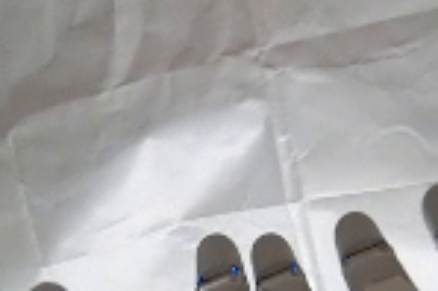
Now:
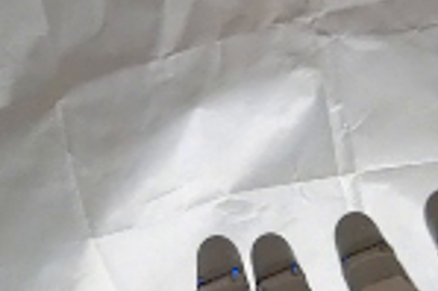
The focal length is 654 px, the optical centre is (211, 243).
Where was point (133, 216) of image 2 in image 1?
[86, 244]
